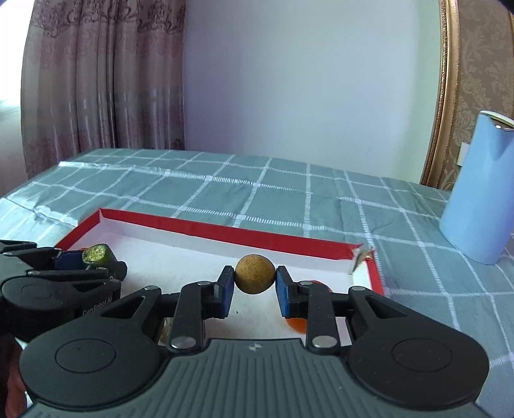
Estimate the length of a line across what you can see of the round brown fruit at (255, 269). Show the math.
Real size ≈ 2.3 cm
Edges: (255, 254), (255, 294)
Size in pixels = 294 - 254 = 40 px
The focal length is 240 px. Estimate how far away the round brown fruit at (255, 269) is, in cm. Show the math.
Depth = focal length · real size / size in pixels = 240 · 2.3 / 40 = 13.8 cm
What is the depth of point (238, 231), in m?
0.24
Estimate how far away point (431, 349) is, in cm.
4.4
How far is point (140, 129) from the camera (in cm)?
102.0
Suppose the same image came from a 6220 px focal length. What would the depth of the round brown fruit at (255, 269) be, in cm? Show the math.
Depth = focal length · real size / size in pixels = 6220 · 2.3 / 40 = 357.6 cm
